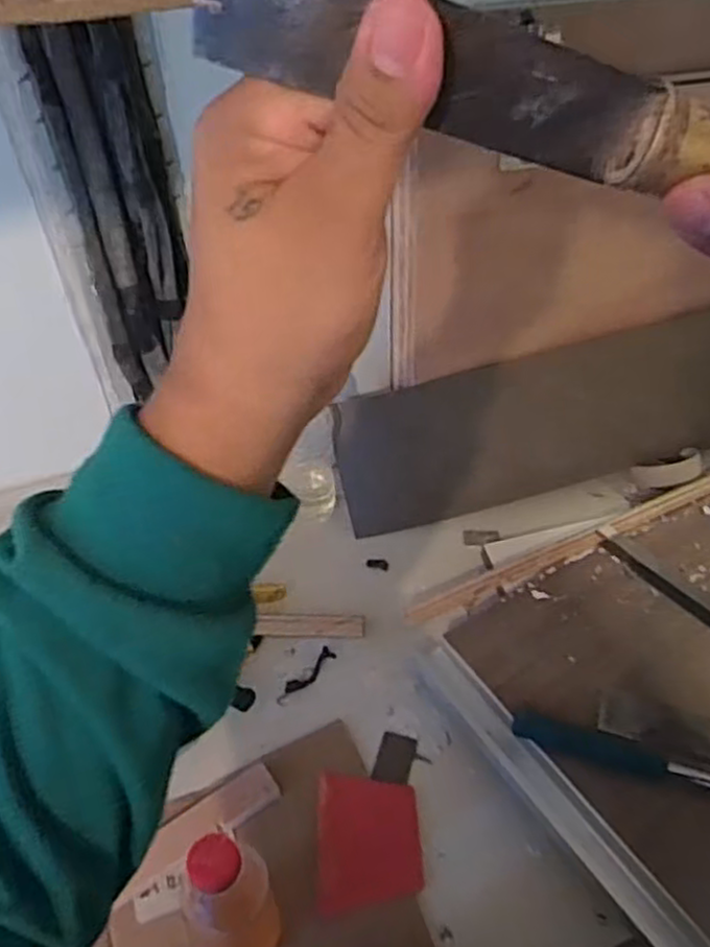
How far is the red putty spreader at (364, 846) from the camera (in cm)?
62.6
